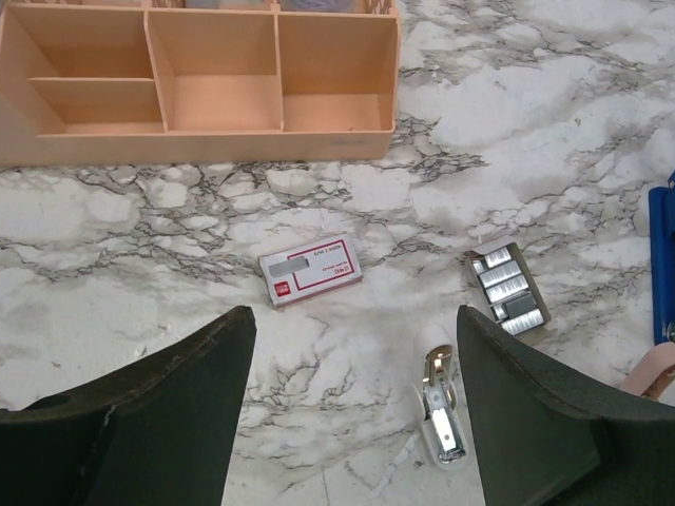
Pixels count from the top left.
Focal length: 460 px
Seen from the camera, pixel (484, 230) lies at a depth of 0.366 metres.
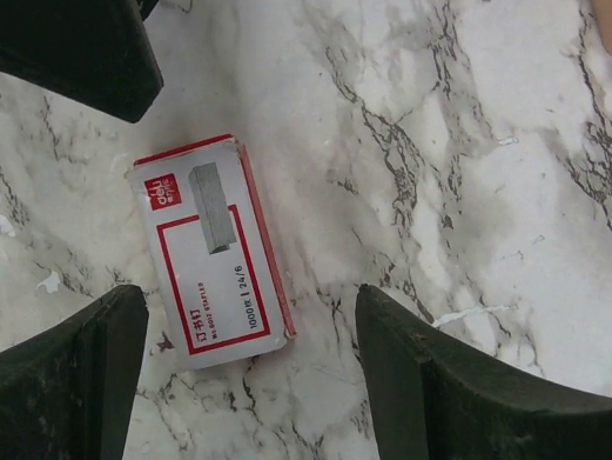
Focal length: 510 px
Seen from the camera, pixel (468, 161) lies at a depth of 0.179 metres.
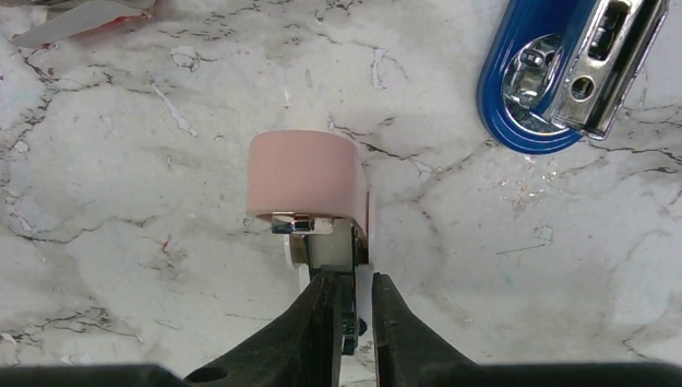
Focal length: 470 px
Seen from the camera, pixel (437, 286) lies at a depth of 0.171 metres.
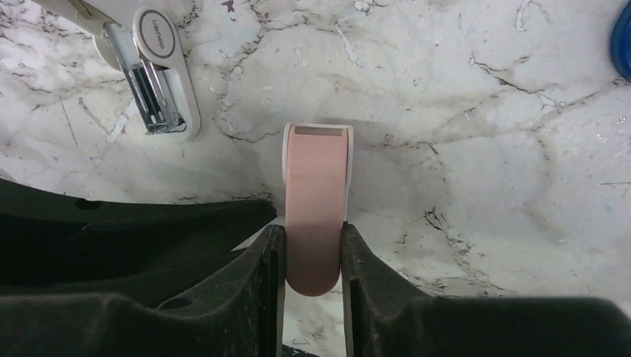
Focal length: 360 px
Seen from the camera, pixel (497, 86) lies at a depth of 0.141 metres.
